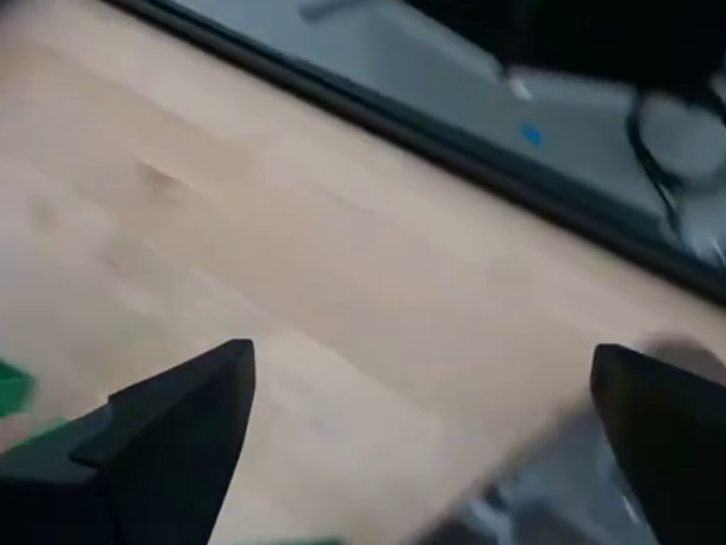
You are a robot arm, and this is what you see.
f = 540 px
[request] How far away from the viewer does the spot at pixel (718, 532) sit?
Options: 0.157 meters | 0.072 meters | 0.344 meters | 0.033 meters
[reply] 0.072 meters
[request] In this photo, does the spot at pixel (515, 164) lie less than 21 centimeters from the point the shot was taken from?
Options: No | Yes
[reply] No
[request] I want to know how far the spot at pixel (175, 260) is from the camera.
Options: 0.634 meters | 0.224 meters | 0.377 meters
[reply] 0.377 meters
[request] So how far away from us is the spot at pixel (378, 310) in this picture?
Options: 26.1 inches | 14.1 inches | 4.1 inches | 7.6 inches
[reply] 14.1 inches
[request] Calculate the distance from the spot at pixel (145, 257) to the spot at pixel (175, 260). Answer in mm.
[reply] 22 millimeters
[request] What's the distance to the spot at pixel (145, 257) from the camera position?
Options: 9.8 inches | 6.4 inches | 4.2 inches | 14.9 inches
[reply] 14.9 inches
